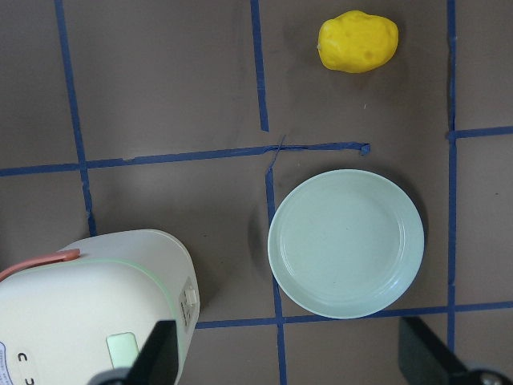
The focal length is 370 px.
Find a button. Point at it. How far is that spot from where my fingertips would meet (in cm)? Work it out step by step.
Where the fingertips would meet: pixel (286, 329), depth ≈ 16.0 cm
Button: pixel (123, 350), depth ≈ 33.0 cm
Forward = object depth - fingertip depth = 33.0 - 16.0 = 17.0 cm
Right of the fingertips ≈ -13.4 cm
Down from the fingertips ≈ 8.4 cm
Straight-line distance = √(forward² + right² + down²) = √(17.0² + (-13.4)² + 8.4²) = 23.2 cm
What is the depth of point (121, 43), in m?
0.463
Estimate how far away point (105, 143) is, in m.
0.485
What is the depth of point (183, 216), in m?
0.500
